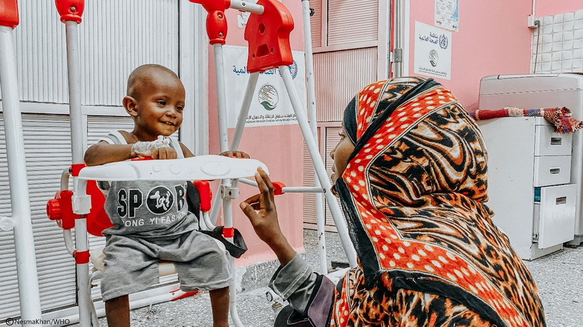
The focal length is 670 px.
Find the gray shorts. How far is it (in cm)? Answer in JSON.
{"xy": [146, 256], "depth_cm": 138.2}
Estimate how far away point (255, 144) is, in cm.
199.3
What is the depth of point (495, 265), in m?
0.951
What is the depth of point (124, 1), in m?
1.757
